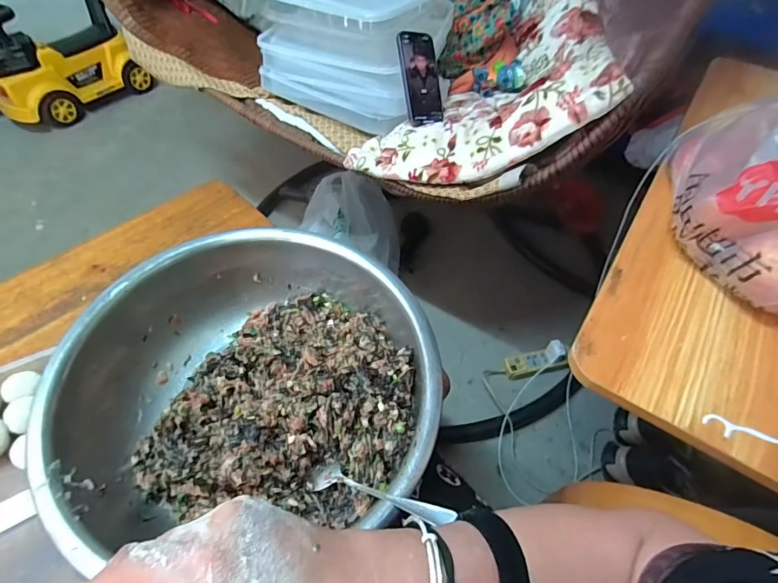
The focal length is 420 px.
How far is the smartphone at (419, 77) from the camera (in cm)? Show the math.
Edges: (413, 31), (426, 124)
Physical size across the line of sight ≈ 17.3 cm
Size in the image = √((426 − 413)² + (124 − 31)²) = 94 px
Distance from the camera = focal length × physical size / size in the image = 420 × 17.3 / 94 = 77.3 cm
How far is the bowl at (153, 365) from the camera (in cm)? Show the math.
Edges: (26, 444), (437, 341)
Physical size across the line of sight ≈ 48.5 cm
Size in the image = √((437 − 26)² + (444 − 341)²) = 424 px
Distance from the camera = focal length × physical size / size in the image = 420 × 48.5 / 424 = 48.0 cm
